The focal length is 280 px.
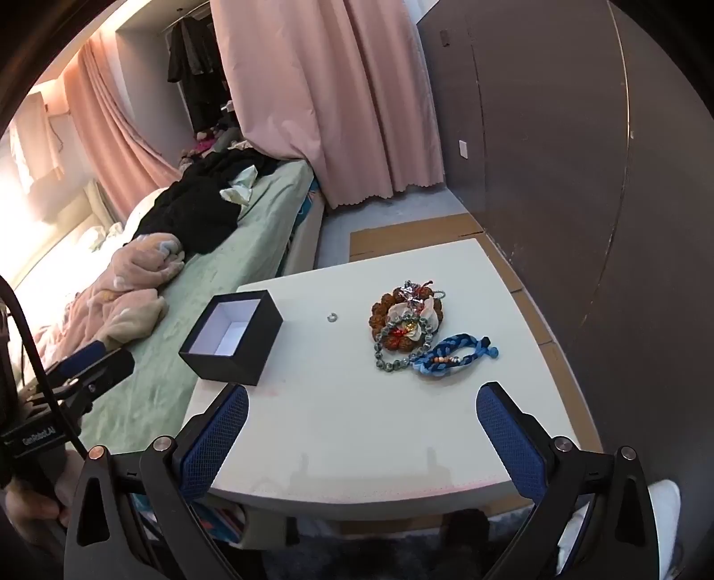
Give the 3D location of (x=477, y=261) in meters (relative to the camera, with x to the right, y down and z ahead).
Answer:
(0.172, -0.067, 0.377)

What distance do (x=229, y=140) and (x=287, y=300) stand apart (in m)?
2.246

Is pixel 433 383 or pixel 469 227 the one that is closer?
pixel 433 383

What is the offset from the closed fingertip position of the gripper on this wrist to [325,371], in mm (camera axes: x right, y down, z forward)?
(-41, 37, 178)

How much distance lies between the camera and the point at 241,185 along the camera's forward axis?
1.040 m

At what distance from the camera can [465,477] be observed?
18.4 centimetres

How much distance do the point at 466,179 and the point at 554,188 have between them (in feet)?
2.585

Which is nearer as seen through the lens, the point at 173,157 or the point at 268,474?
the point at 268,474

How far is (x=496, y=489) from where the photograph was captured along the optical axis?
0.584ft

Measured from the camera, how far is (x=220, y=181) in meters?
1.021

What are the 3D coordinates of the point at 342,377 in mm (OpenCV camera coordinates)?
(-21, 78, 297)

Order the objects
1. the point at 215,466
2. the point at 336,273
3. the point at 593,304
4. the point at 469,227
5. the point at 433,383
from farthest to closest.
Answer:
the point at 469,227 > the point at 593,304 > the point at 336,273 > the point at 433,383 > the point at 215,466

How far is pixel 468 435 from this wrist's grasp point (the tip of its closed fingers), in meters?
0.148

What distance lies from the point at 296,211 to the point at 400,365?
88.3 centimetres

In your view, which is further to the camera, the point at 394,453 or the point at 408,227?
the point at 408,227

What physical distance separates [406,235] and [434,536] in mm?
1255

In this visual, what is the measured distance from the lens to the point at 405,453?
21.7 centimetres

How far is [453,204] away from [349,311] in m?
1.391

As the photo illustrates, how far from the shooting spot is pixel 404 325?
30.0cm

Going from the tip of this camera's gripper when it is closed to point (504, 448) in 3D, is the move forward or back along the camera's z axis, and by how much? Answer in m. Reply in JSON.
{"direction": "back", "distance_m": 0.051}

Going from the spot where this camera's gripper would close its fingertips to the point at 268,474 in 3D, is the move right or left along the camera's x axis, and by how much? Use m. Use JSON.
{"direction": "left", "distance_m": 0.092}

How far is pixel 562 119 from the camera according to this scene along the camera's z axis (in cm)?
40.6

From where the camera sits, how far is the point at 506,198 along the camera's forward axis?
2.886 feet

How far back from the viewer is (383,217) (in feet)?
5.034

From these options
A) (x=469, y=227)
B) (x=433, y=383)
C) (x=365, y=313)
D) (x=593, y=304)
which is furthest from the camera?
(x=469, y=227)

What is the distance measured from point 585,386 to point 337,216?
1.582m

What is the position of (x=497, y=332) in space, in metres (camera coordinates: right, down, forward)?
(0.154, 0.029, 0.283)
